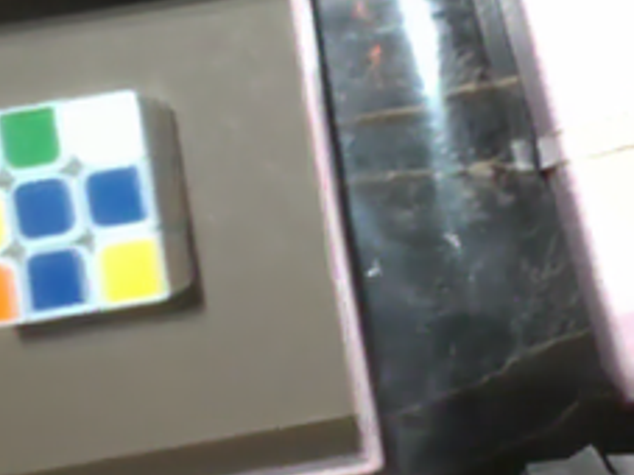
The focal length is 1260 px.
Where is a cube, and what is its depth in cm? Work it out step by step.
Location: (54, 174)
Opposite edges: (43, 105), (74, 315)
Size in the image = sqrt((74 - 43)^2 + (315 - 105)^2) = 212 px
Actual size: about 5.4 cm
Distance from the camera = focal length * actual size / size in the image = 1260 * 5.4 / 212 = 32.1 cm
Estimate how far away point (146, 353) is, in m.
0.381
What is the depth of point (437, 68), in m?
0.382
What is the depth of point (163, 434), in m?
0.381
